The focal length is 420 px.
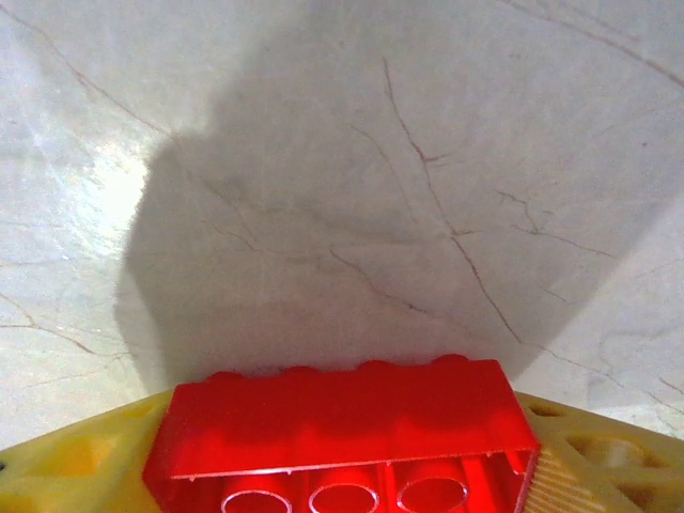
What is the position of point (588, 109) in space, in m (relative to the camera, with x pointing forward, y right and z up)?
(0.062, 0.037, 0.022)

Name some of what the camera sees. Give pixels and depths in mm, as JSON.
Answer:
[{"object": "red brick", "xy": [342, 433], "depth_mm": 69}]

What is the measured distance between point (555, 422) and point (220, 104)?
7.7 centimetres

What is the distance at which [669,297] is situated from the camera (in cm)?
8.1

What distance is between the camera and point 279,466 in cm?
6.6

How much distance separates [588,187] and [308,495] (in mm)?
70

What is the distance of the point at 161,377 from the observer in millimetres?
89

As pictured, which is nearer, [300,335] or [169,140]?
[169,140]

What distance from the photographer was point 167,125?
0.062 meters

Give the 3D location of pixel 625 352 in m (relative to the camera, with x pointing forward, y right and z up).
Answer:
(0.088, 0.061, -0.020)

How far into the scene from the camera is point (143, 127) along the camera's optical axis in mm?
62

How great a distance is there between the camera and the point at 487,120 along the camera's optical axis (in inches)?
2.46

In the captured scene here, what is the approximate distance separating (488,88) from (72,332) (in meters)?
0.087

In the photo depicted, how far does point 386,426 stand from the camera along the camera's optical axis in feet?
0.228

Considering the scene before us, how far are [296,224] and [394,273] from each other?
2.0cm

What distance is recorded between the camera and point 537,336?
0.279ft

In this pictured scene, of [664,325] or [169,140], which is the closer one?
[169,140]
